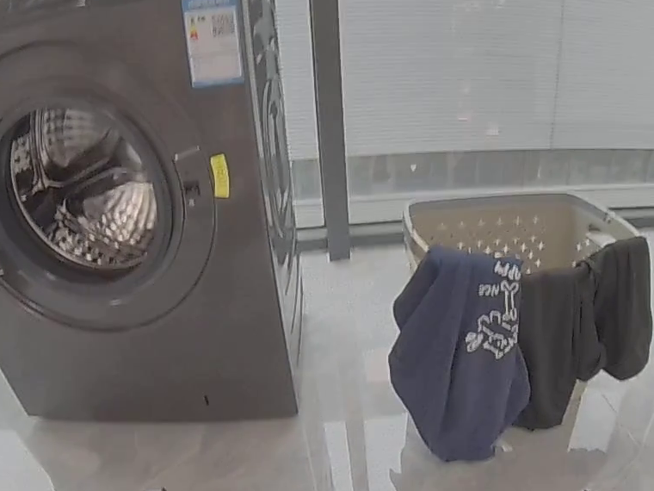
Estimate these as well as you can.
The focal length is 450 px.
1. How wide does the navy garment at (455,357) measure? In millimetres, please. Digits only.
200
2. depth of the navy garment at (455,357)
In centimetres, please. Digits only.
62.5
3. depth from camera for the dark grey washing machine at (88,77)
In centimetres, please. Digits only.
49.9
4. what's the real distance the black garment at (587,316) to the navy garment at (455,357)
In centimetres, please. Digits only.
22.5
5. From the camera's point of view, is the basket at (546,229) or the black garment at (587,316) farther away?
basket
